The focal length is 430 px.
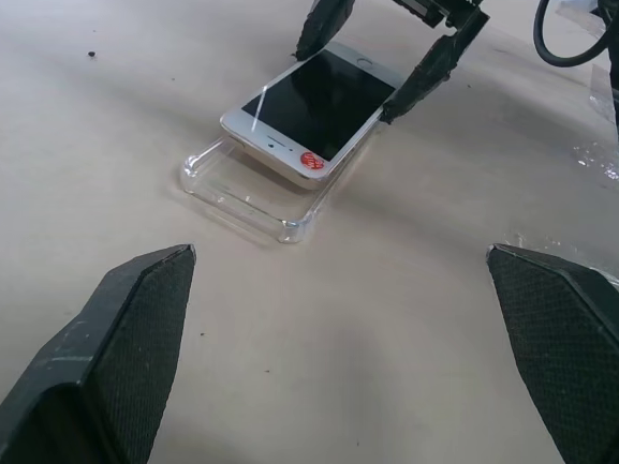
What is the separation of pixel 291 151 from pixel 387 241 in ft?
0.199

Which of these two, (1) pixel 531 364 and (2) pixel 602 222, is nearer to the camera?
(1) pixel 531 364

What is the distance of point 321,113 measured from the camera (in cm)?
22.3

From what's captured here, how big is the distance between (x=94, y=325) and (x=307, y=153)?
14.9 centimetres

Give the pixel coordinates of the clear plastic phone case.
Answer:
(234, 186)

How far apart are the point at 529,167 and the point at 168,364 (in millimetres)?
251

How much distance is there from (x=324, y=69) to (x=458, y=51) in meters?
0.076

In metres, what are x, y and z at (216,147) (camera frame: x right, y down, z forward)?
(-0.044, -0.040, 0.199)

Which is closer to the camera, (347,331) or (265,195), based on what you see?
(347,331)

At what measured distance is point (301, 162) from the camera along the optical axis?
19.4 centimetres

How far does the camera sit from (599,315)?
0.214 feet

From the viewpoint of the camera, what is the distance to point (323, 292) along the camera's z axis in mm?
159

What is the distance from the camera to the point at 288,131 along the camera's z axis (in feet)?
0.677

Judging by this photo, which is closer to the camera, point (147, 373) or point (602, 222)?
point (147, 373)

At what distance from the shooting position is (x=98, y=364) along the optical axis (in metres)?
0.056

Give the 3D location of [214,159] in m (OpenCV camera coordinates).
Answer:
(-0.044, -0.033, 0.193)

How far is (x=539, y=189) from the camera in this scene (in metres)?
0.248

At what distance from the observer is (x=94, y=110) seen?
0.641ft
